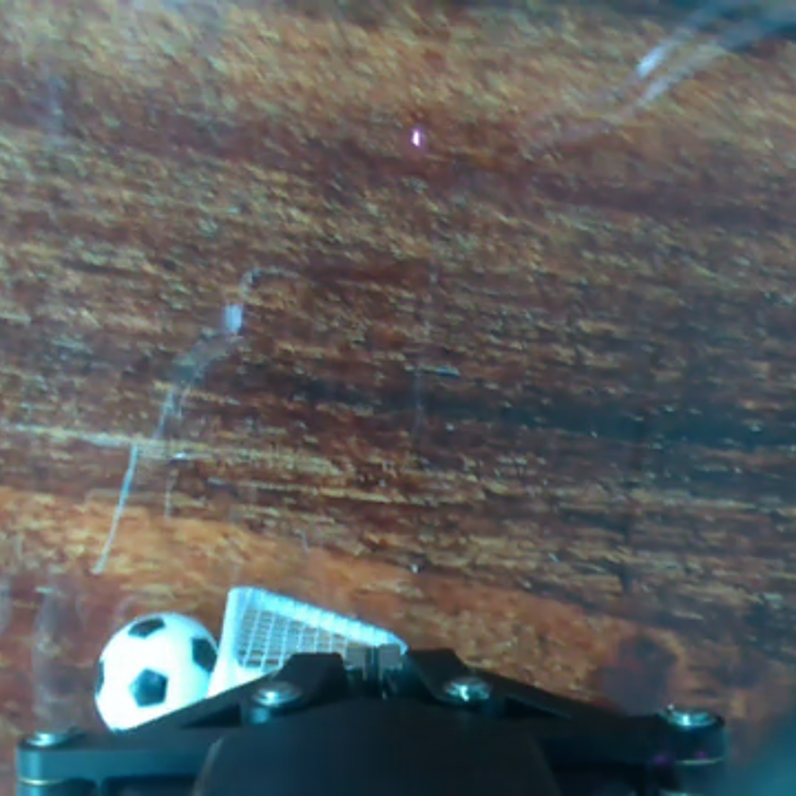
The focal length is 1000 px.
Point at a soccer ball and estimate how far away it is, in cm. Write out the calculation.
Location: (160, 651)
Opposite edges: (96, 689), (213, 641)
Size in the image = √((213 - 96)² + (689 - 641)²) = 126 px
Real size ≈ 3.4 cm
Distance from the camera = focal length × real size / size in the image = 1000 × 3.4 / 126 = 27.0 cm
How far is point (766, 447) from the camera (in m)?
0.33
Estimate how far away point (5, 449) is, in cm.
29.5
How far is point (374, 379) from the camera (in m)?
0.31
